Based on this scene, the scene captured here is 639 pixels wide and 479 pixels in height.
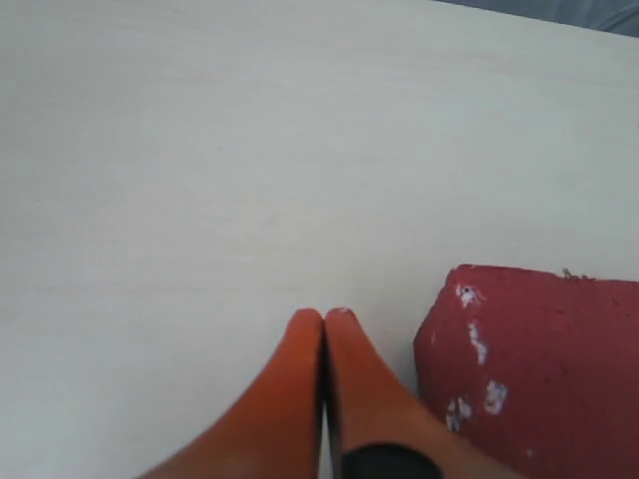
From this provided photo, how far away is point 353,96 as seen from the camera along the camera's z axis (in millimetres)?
257

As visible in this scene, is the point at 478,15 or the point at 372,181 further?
the point at 478,15

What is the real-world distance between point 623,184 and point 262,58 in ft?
0.670

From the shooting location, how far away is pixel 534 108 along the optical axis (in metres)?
0.281

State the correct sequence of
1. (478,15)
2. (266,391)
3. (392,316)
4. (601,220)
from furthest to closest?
(478,15) > (601,220) > (392,316) > (266,391)

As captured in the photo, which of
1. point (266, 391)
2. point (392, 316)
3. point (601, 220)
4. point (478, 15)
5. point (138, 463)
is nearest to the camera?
point (266, 391)

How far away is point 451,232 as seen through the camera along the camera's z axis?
22.9 cm

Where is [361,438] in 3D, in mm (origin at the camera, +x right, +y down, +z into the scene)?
(6, 30, 67)

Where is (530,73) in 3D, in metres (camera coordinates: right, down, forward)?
(0.127, -0.086, 0.295)

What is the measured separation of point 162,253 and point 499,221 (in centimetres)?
15.6

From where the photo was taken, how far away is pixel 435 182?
242 millimetres

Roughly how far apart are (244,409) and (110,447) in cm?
11.2

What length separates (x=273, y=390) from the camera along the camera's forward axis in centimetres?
8.0

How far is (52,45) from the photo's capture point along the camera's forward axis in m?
0.231

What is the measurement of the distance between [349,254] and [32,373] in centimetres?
12.4

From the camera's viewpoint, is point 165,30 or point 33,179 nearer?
point 33,179

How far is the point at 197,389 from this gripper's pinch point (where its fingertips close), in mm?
76

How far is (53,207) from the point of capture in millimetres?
195

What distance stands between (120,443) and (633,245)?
9.66 inches

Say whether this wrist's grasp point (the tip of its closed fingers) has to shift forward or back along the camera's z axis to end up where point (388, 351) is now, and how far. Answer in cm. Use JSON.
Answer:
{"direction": "forward", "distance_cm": 7.6}

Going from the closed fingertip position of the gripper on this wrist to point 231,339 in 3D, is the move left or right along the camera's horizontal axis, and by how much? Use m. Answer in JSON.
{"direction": "left", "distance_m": 0.034}

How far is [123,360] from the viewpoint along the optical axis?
0.174 metres

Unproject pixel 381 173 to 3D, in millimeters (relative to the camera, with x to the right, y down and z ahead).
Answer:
(31, -22, 237)

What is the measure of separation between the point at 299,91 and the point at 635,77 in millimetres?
221

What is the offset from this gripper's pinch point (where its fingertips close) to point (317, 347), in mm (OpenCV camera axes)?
(-2, -7, -24)

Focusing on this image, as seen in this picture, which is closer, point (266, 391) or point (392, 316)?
point (266, 391)

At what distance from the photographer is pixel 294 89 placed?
25.1cm
